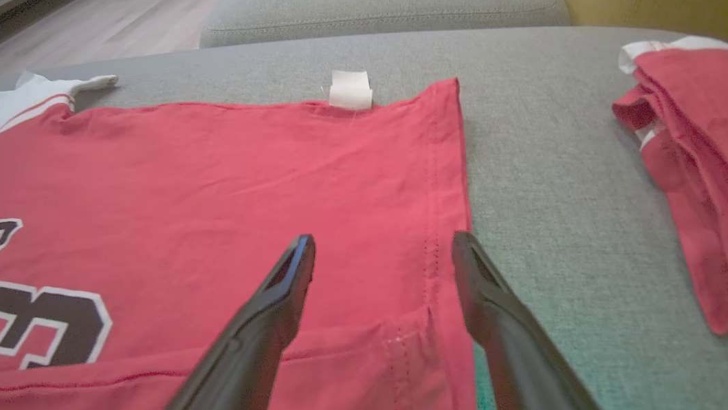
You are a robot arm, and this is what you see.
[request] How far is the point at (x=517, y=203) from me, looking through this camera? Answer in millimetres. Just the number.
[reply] 157
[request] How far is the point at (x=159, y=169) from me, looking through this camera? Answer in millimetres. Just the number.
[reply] 193
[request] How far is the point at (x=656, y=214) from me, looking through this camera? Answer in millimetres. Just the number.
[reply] 145
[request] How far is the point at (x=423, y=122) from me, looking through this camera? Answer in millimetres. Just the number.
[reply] 194
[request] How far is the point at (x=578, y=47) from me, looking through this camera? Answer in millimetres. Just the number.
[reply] 268
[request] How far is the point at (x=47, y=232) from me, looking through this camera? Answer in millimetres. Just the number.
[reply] 168
